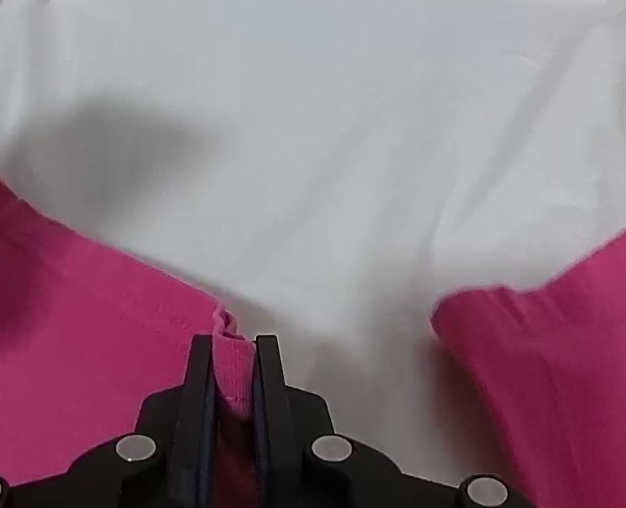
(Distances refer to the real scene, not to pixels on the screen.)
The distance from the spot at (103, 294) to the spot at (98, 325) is 0.012 m.
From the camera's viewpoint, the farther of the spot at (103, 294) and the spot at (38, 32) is the spot at (38, 32).
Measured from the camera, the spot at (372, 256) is 0.212 m away.
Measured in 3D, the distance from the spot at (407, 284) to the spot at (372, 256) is 0.020 m.
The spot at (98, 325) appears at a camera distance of 0.167 m.
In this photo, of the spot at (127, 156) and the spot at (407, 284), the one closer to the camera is the spot at (407, 284).
